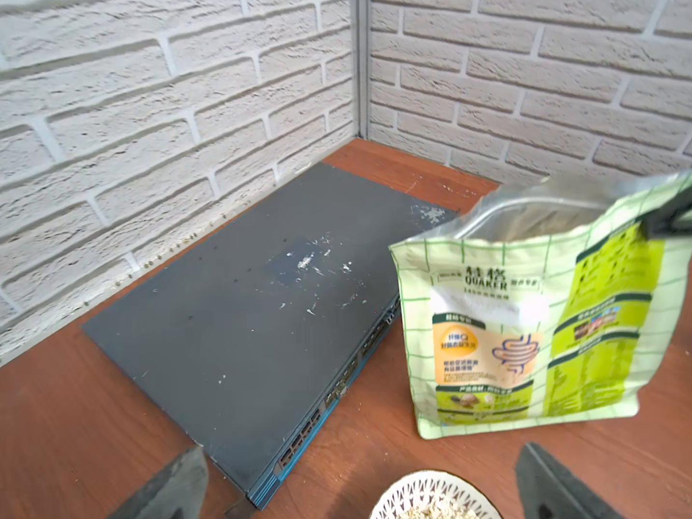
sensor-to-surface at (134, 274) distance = 52.7 cm
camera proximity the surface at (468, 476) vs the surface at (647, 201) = The surface at (647, 201)
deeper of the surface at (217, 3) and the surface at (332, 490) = The surface at (217, 3)
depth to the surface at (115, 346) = 37.0 cm
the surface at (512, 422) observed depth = 30.8 cm
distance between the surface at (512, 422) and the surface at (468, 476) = 6.5 cm
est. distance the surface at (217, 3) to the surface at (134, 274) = 39.5 cm
